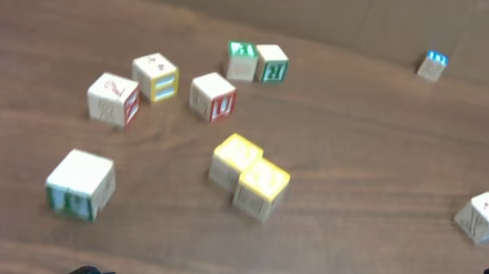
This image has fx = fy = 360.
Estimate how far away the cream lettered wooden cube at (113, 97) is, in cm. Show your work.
Physical size ≈ 4.0 cm
Edge pixels: (107, 121), (119, 76)
Size in pixels = √((119 - 107)² + (121 - 76)²) = 47 px
Distance from the camera = focal length × physical size / size in pixels = 360 × 4.0 / 47 = 30.6 cm
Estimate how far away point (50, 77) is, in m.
0.330
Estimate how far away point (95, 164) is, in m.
0.238
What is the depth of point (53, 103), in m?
0.307
